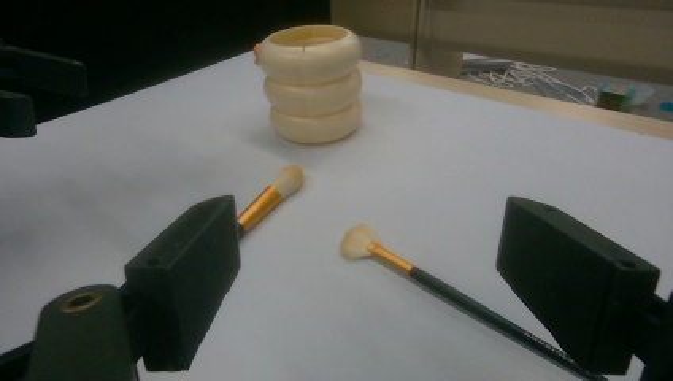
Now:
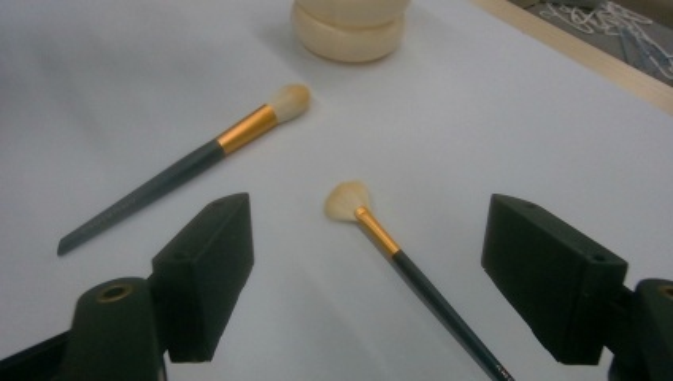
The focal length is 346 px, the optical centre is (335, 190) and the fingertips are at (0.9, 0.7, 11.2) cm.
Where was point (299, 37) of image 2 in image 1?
[280, 133]
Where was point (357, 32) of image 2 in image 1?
[327, 118]
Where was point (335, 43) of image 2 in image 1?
[312, 130]
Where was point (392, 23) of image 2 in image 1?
[352, 105]
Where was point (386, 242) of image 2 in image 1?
[400, 263]
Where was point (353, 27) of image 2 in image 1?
[323, 115]
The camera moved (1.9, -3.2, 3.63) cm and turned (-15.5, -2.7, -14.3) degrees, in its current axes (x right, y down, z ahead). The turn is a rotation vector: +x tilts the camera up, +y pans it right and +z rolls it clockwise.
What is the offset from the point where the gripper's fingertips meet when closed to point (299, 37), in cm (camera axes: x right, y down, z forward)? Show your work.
In image 1: (280, 133)
Lens distortion: small
Corrected for the turn = (280, 133) rotated by (15.5, 2.7, 14.3) degrees = (322, 20)
Shift in x = 322 − 299 = 23 px
Pixels from centre = 322 − 335 = -13 px
Depth = (focal length × move right − pixels from centre × move ahead) ÷ shift = (346 × 1.9 − (-13) × 3.63) ÷ 23 = (657.4 − (-47.19)) ÷ 23 = 704.59 ÷ 23 = 30.6 cm
Right of the camera = (x − centre x) × depth ÷ focal length = (299 − 335) × 30.6 ÷ 346 = -3.2 cm
Down from the camera = (y − centre y) × depth ÷ focal length = (37 − 190) × 30.6 ÷ 346 = -13.5 cm
From the fingertips = (right, down, depth) − fingertips = (-3.2, -13.5, 30.6) − (0.9, 0.7, 11.2) = (-4.1, -14.2, 19.4) cm
If I closed now, would that point be between the fingertips? no
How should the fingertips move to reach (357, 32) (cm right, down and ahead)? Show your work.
In image 1: (327, 118)
Lens distortion: small
Corrected for the turn = (327, 118) rotated by (15.5, 2.7, 14.3) degrees = (376, 15)
Shift in x = 376 − 357 = 19 px
Pixels from centre = 376 − 335 = 41 px
Depth = (focal length × move right − pixels from centre × move ahead) ÷ shift = (346 × 1.9 − 41 × 3.63) ÷ 19 = (657.4 − 148.83) ÷ 19 = 508.57 ÷ 19 = 26.8 cm
Right of the camera = (x − centre x) × depth ÷ focal length = (357 − 335) × 26.8 ÷ 346 = 1.7 cm
Down from the camera = (y − centre y) × depth ÷ focal length = (32 − 190) × 26.8 ÷ 346 = -12.2 cm
From the fingertips = (right, down, depth) − fingertips = (1.7, -12.2, 26.8) − (0.9, 0.7, 11.2) = (0.8, -12.9, 15.6) cm
If I closed now, would that point be between the fingertips? no
